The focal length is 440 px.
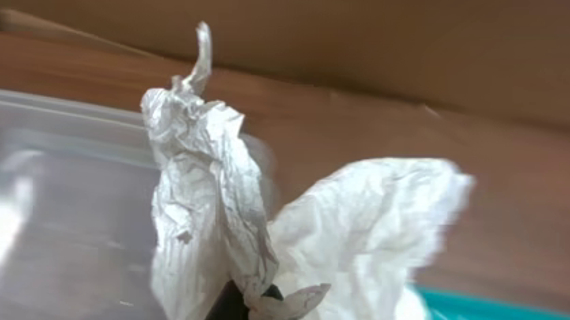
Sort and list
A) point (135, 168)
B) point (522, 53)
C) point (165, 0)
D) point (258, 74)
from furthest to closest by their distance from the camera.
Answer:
point (258, 74), point (135, 168), point (165, 0), point (522, 53)

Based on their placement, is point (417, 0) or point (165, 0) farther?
point (165, 0)

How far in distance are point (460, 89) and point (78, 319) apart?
417mm

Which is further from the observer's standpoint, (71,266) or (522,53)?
(71,266)

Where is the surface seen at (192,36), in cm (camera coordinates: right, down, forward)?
(-9.9, -13.2, 46.3)

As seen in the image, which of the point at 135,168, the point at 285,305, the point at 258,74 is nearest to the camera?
the point at 285,305

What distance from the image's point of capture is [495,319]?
38.4 centimetres

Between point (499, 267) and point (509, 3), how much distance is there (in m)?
0.226

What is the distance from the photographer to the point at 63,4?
0.470 metres

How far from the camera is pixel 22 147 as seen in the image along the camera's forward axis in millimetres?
468

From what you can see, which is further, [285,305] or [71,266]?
[71,266]

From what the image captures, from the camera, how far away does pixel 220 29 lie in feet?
1.430

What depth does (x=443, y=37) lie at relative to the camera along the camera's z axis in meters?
0.370

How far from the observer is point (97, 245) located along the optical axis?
1.394 feet

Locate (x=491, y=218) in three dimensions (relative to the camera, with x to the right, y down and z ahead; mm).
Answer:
(190, 54, 426)

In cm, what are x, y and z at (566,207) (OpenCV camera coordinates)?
(25.9, 4.4, 42.7)

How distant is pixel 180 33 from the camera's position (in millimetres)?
465

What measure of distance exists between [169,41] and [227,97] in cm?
9.0

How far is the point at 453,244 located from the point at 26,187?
0.436 meters

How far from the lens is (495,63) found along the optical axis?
0.386m

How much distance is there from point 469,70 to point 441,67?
0.024m

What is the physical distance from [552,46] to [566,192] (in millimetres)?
152

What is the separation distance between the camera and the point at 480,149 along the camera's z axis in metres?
0.454
